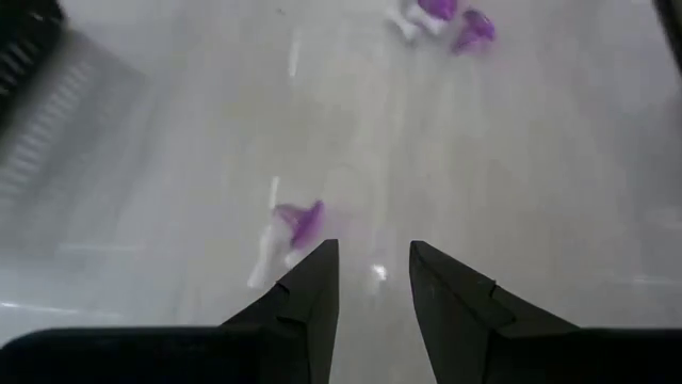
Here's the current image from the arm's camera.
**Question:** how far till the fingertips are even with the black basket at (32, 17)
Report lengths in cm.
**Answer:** Approx. 9.5 centimetres.

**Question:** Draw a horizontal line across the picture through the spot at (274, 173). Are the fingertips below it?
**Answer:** Yes.

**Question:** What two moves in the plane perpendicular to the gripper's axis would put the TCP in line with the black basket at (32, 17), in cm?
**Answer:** 16.7 centimetres to the left, 8.0 centimetres up.

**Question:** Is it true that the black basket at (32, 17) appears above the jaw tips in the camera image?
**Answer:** Yes.

